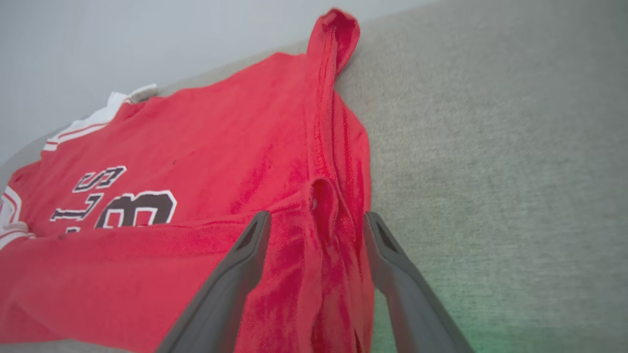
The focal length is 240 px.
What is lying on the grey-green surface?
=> A red garment is lying on it.
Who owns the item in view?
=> I can't tell who owns it from the photo.
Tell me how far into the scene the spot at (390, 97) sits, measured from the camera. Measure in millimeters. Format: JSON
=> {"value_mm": 173}
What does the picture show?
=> Two dark gripper fingers are at a fold in a red garment with white trim and black-and-white lettering, which lies on a grey-green surface.
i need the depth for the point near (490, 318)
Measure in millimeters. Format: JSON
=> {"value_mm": 96}
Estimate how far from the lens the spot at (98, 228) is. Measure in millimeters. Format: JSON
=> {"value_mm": 174}
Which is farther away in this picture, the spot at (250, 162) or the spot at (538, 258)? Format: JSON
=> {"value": "spot at (250, 162)"}
